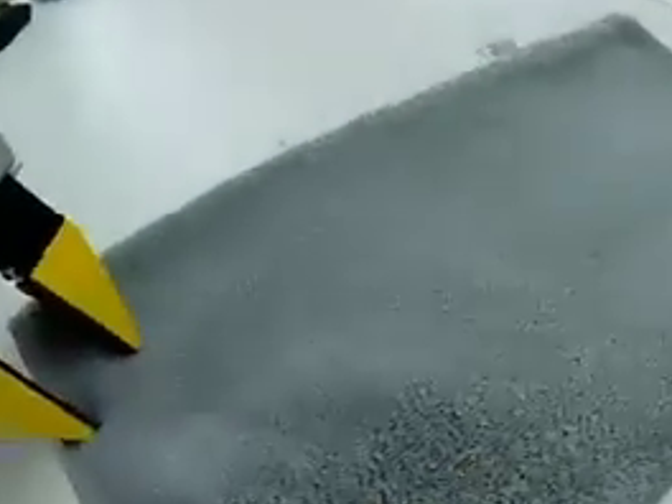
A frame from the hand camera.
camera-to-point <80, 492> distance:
142 millimeters
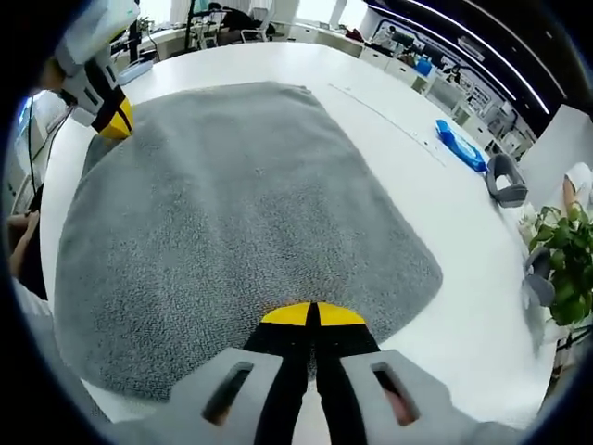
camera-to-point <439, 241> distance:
186 millimeters
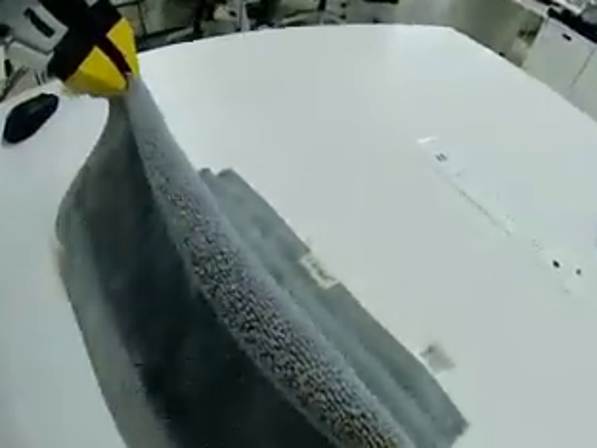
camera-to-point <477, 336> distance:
310 millimeters
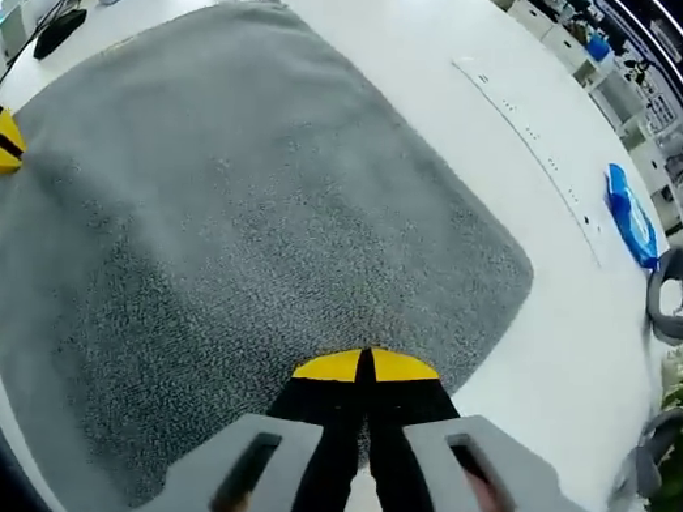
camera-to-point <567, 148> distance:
249 millimeters
